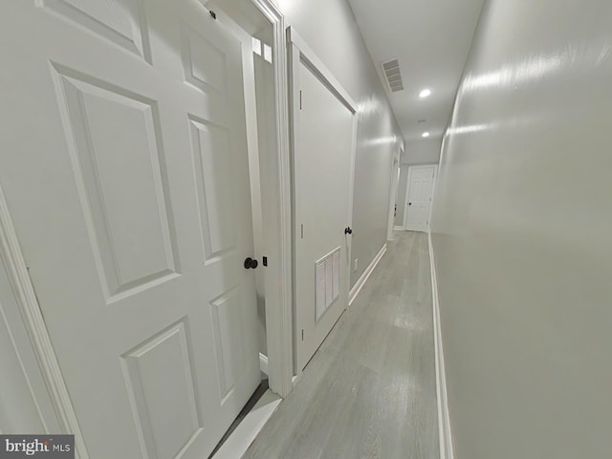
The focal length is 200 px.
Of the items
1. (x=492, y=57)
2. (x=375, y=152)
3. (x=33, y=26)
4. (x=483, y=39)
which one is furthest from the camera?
(x=375, y=152)

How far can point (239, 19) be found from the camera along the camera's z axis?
2.94 ft

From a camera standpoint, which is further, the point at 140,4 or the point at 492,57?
the point at 492,57

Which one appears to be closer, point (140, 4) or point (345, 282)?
point (140, 4)

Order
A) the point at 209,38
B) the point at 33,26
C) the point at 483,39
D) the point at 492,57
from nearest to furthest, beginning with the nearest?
the point at 33,26, the point at 209,38, the point at 492,57, the point at 483,39

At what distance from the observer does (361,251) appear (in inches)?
110

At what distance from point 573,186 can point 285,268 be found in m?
1.07

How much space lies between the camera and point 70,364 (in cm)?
53

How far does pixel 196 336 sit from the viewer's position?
35.1 inches

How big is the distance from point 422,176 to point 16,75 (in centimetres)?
748

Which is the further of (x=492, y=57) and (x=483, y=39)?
(x=483, y=39)

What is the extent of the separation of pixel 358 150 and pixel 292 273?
1.58m

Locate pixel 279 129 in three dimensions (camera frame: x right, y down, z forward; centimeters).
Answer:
(-13, -51, 103)

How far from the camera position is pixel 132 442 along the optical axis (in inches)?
27.3

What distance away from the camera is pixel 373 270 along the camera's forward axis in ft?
11.2

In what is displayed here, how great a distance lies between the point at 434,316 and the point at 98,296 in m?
2.61

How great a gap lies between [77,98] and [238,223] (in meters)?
0.67

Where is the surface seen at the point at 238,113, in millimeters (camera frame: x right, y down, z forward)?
(-336, -579, 1010)

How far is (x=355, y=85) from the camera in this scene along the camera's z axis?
194 cm

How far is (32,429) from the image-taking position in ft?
1.51

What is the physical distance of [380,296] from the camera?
2.58 metres

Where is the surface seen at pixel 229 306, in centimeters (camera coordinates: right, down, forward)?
(-40, 40, 106)

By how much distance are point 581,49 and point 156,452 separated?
5.49 ft
